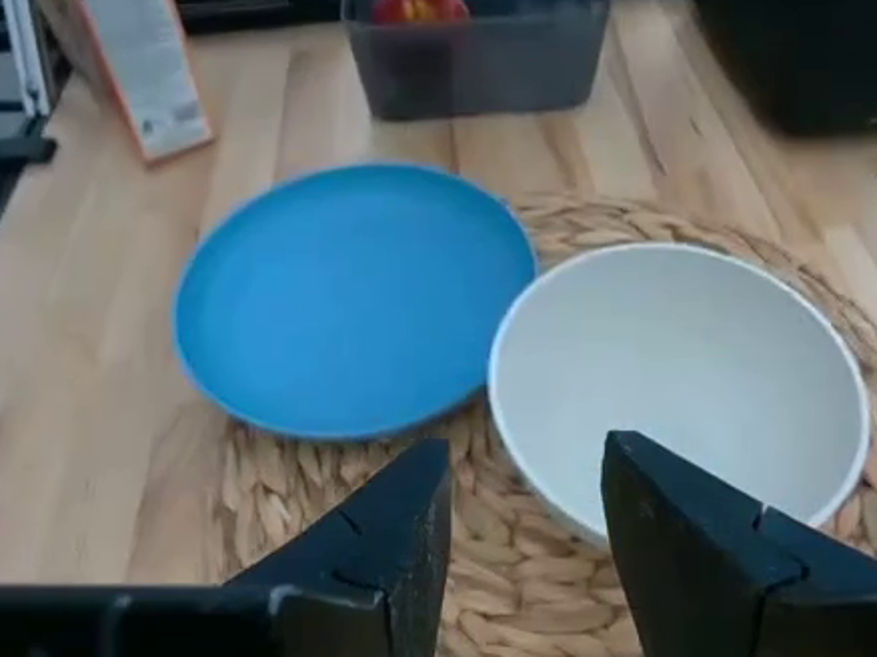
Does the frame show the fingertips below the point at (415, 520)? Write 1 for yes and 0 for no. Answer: 0.
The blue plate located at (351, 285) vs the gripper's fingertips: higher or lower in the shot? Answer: Higher.
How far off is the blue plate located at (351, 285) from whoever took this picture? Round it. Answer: Approx. 39 centimeters.
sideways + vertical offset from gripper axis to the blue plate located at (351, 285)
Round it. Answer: 8 centimeters to the left / 5 centimeters down.
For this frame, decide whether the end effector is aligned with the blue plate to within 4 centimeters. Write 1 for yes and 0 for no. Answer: 0
